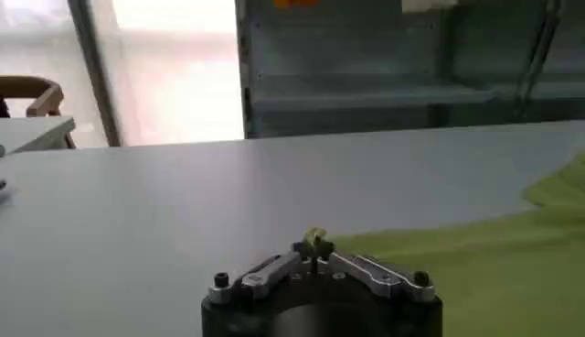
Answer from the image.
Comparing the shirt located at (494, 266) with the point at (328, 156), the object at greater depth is the point at (328, 156).
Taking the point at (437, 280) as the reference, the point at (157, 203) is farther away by 4 inches.
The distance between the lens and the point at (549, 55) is 60 inches.
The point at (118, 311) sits 8 inches from the camera.
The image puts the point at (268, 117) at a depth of 54 inches.
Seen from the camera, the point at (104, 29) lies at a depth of 54 inches.
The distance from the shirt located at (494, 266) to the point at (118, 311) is 11 inches.
